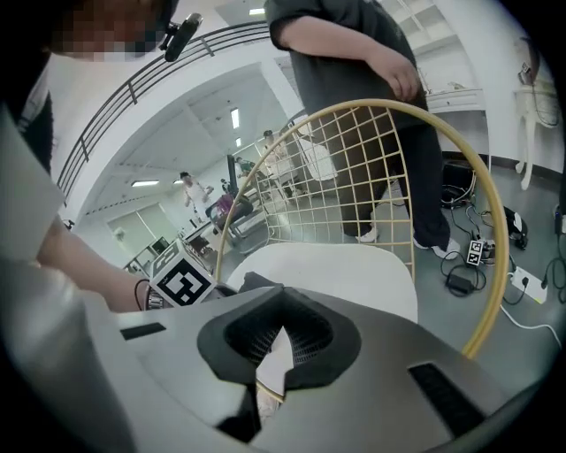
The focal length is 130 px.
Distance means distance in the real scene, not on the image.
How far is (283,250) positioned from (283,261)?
0.125 feet

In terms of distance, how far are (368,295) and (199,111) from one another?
385.0 centimetres

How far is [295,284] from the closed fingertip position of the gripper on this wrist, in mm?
197

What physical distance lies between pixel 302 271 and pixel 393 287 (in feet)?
0.620

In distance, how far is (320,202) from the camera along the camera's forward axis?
1683 mm

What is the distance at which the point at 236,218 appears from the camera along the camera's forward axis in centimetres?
131.0

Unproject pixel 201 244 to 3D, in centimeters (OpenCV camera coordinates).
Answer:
(-151.2, 40.5, 216.7)

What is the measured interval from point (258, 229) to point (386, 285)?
1.871 meters

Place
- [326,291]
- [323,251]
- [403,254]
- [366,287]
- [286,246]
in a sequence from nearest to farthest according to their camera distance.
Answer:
[366,287] < [326,291] < [323,251] < [286,246] < [403,254]

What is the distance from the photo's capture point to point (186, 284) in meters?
0.141

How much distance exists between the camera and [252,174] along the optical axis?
16.81 inches

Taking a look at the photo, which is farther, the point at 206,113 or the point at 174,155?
the point at 174,155

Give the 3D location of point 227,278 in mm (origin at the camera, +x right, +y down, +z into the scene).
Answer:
(-597, 583, 1271)

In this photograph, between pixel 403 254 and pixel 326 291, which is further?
pixel 403 254

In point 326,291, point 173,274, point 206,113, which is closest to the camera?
point 173,274

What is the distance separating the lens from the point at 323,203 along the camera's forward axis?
62.64 inches

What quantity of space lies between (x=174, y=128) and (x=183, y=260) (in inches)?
148.66

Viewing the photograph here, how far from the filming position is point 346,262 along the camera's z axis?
24.8cm

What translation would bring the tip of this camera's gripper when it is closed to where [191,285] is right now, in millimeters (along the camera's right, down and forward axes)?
(-116, 30, 38)

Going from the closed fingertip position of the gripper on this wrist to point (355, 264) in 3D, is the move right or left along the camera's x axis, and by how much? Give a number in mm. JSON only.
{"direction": "right", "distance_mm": 140}

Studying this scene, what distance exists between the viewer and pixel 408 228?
27.53 inches

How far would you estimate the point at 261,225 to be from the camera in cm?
206.1

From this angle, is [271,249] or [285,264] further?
[271,249]

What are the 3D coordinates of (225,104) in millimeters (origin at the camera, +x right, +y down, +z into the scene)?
(-1446, -2870, 2491)

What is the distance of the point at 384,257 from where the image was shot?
20.1cm

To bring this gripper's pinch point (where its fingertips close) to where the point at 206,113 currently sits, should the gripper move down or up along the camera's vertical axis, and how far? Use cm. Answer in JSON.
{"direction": "up", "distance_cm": 263.8}

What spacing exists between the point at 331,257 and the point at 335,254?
0.037 ft
